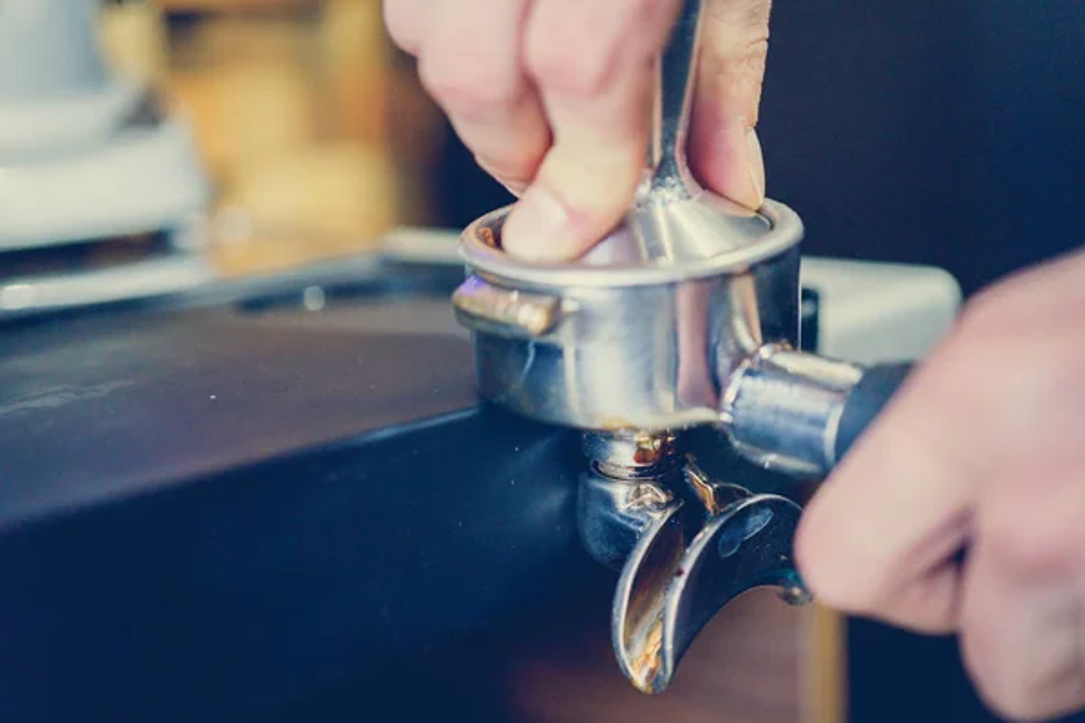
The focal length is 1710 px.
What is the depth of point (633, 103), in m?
0.35
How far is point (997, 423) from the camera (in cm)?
29.3
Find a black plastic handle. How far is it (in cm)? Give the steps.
Location: (868, 402)
Edge pixels: (836, 458), (897, 362)
Size in pixels = √((897 − 836)² + (458 − 362)²) = 114 px
Real size ≈ 2.2 cm
Depth = focal length × real size ÷ size in pixels = 1710 × 2.2 ÷ 114 = 33.0 cm
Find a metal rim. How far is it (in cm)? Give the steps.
Location: (622, 275)
Edge pixels: (471, 264), (800, 239)
Size in pixels = √((800 − 471)² + (264 − 239)²) = 330 px
Real size ≈ 7.0 cm
Depth = focal length × real size ÷ size in pixels = 1710 × 7.0 ÷ 330 = 36.3 cm
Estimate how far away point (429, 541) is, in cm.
38.3
